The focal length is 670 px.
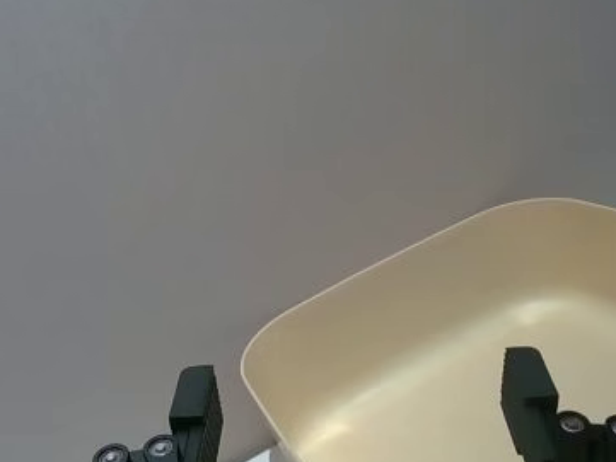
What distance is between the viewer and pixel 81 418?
0.36 m

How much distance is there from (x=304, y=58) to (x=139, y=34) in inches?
3.51

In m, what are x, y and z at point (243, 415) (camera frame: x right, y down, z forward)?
(-0.039, 0.111, 0.400)

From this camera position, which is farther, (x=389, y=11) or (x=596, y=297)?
(x=596, y=297)

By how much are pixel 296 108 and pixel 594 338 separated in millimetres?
229

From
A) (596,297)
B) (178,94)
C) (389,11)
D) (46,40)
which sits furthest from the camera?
(596,297)

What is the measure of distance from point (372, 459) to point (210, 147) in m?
0.19

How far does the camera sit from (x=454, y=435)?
0.36 metres

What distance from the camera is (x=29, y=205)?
0.32m

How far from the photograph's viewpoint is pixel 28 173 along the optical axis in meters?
0.32

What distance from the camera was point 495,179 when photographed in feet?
1.48

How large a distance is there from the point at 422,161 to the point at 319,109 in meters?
0.08

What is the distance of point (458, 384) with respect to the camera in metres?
0.40

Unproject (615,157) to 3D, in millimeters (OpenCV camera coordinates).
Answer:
(232, -55, 501)

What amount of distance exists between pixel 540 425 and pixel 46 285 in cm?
25.7

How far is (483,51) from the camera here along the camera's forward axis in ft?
1.38

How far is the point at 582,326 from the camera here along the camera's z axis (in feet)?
1.38

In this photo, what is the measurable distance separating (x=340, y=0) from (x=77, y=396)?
0.26 metres

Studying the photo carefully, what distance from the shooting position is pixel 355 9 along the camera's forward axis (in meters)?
0.37

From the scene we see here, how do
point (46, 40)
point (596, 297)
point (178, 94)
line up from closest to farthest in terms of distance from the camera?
point (46, 40), point (178, 94), point (596, 297)

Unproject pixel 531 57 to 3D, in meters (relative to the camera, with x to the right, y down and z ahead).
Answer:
(0.147, -0.114, 0.441)

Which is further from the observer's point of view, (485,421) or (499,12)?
(499,12)

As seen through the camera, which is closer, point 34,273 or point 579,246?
point 34,273
